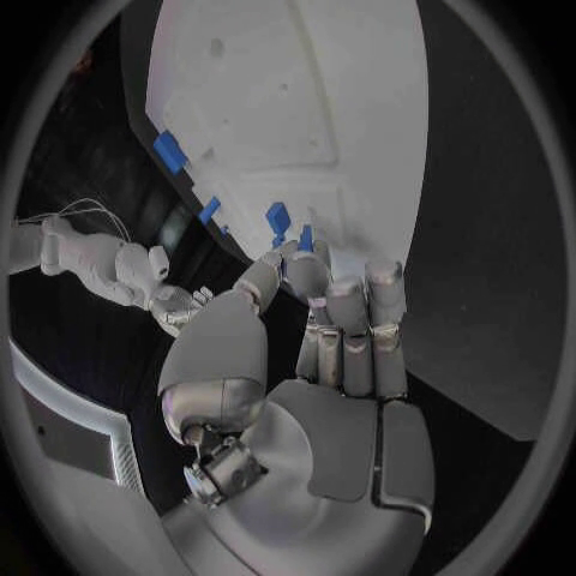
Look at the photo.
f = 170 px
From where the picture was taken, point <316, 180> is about 0.108 m away.
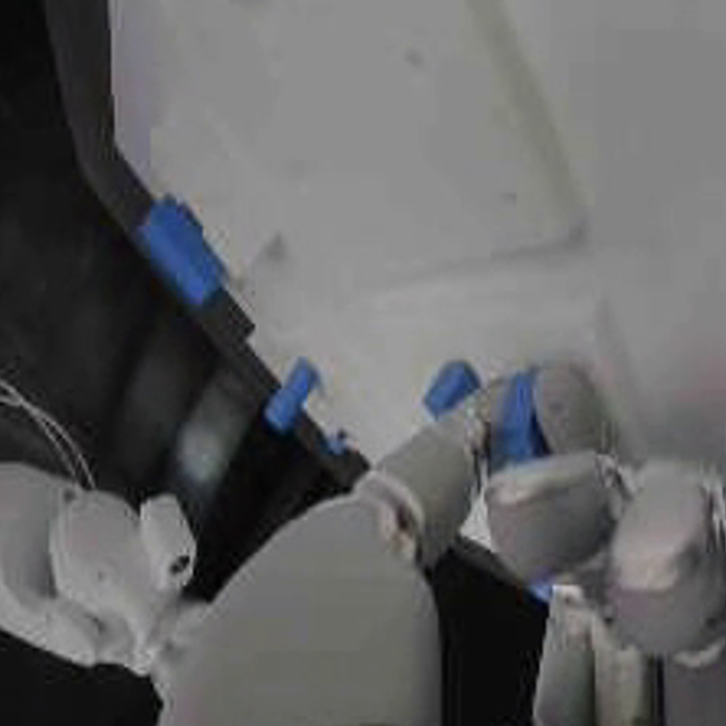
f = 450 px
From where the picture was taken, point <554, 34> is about 0.070 m away.
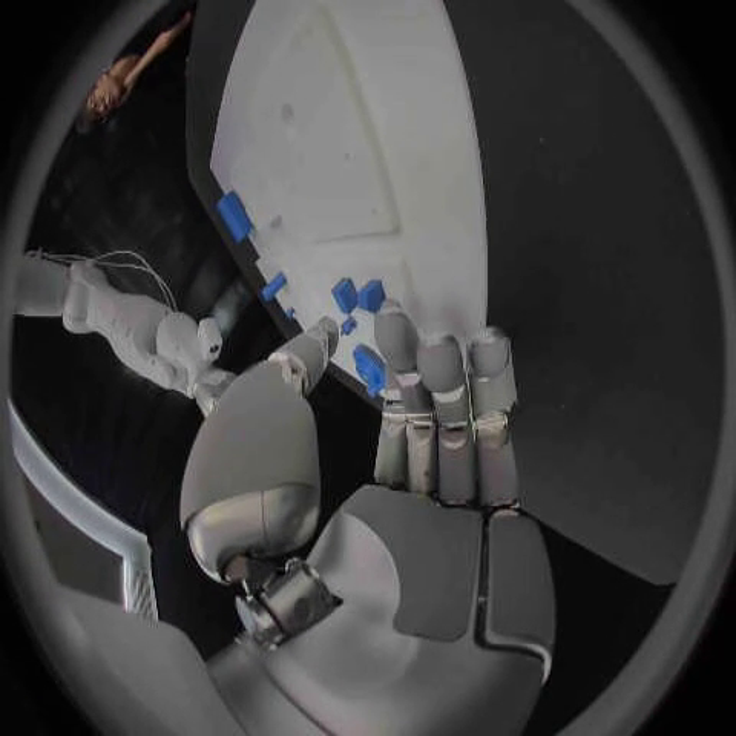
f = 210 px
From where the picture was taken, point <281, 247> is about 0.240 m away.
